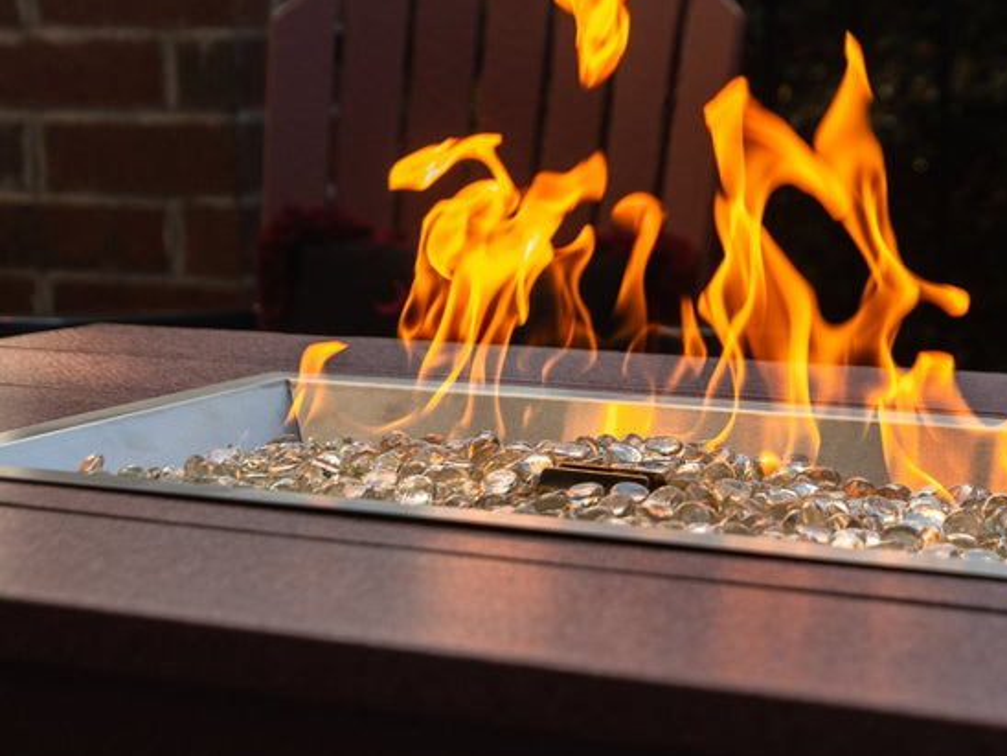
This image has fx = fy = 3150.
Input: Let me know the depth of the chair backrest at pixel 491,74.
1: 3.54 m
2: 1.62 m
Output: 1
